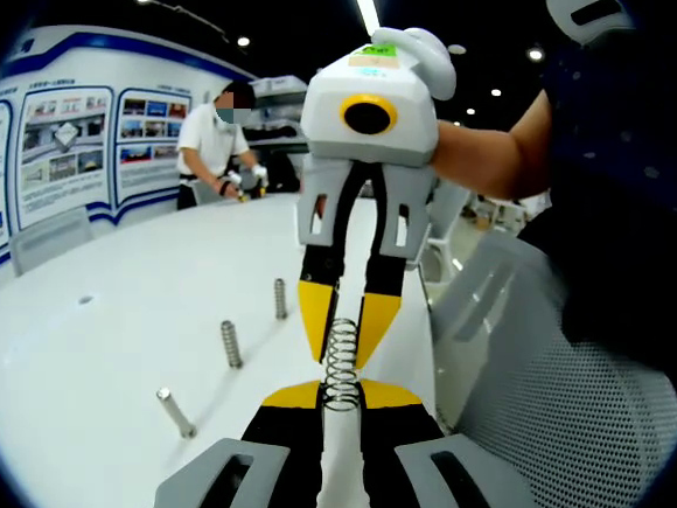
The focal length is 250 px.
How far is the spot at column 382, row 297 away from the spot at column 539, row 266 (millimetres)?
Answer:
196 millimetres
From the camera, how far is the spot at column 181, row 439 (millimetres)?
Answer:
134 millimetres
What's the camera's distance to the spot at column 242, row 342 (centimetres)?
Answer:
27.2 centimetres
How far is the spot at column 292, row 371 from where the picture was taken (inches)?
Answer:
9.4 inches
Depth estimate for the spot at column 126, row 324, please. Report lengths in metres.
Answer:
0.257 metres
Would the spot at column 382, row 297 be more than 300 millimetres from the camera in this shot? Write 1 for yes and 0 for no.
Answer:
0
